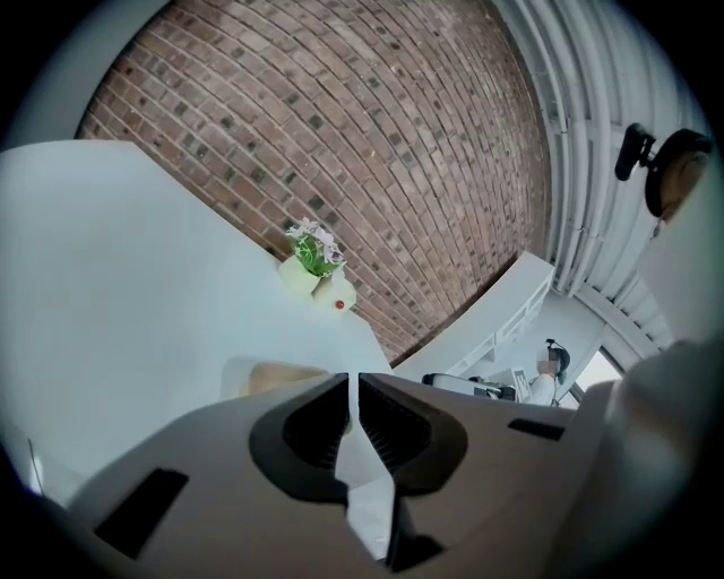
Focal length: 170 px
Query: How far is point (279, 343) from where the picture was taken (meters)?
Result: 0.312 m
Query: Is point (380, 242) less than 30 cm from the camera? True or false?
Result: false
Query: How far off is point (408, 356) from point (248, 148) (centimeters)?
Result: 144.5 cm
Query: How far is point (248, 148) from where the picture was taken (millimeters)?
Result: 333 mm
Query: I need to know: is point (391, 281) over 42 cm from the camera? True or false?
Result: true
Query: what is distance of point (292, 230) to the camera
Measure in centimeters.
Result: 43.1 cm
